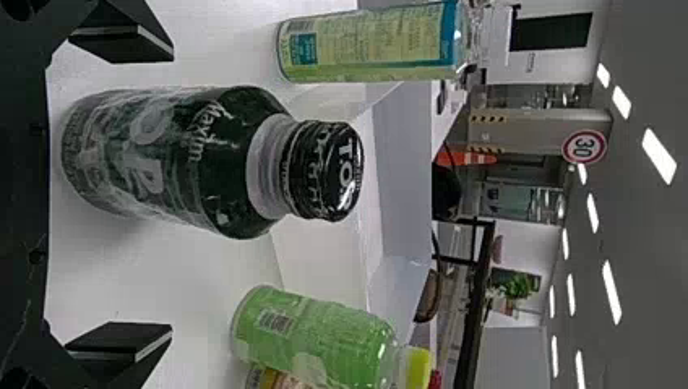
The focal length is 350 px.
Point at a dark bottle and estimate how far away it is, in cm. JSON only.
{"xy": [198, 158], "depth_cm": 12.1}
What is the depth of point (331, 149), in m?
0.119
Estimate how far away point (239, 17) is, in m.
0.252
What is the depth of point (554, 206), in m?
8.665
